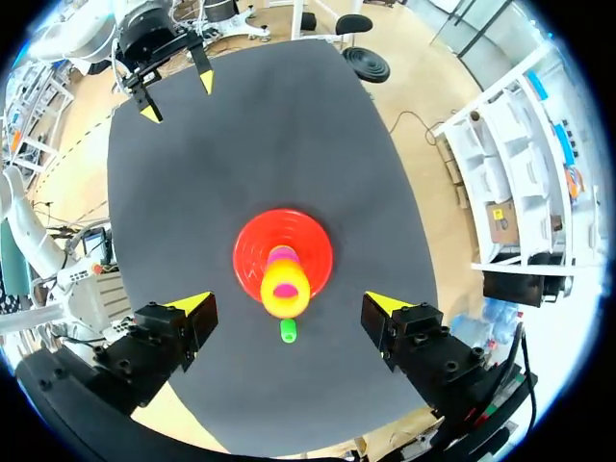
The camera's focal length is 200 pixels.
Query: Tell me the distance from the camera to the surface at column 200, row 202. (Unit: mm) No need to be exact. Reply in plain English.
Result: Approximately 353 mm.
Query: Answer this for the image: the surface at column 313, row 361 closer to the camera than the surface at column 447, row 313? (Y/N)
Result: Y
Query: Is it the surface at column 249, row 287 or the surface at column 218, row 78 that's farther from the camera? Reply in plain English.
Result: That's the surface at column 218, row 78.
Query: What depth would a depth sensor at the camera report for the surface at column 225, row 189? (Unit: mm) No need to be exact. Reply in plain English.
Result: 357 mm from the camera.
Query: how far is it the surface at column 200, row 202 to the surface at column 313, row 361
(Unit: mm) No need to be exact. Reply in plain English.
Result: That's roughly 378 mm.
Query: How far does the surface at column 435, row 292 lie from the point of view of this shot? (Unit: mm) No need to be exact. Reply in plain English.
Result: 362 mm or so.
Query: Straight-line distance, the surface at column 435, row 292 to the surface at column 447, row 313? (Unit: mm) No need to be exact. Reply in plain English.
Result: roughly 1219 mm
